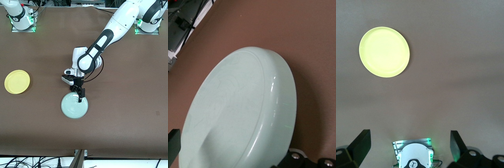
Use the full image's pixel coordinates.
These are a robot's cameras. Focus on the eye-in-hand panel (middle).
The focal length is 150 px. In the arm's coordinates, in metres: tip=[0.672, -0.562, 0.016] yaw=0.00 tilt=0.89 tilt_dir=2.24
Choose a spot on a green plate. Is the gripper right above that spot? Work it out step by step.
Green plate: pixel (242, 105)
Where the gripper would land: (225, 132)
Gap right in the picture ~ 0.044 m
Gap up in the picture ~ 0.012 m
Picture right, in the arm's axes = (cos(yaw), sin(yaw)) = (cos(0.00), sin(0.00)) = (1.000, 0.000)
Picture up, in the arm's axes = (-sin(yaw), cos(yaw)) = (0.000, 1.000)
Move = gap right * picture right + gap up * picture up = 0.044 * (1.000, 0.000) + 0.012 * (0.000, 1.000) = (0.044, 0.012) m
Target = tip + move = (0.672, -0.562) + (0.044, 0.012) = (0.716, -0.550) m
Length of the move = sqrt(0.044**2 + 0.012**2) = 0.046 m
Lined up (within 0.02 m)? 0.046 >= 0.02, so no
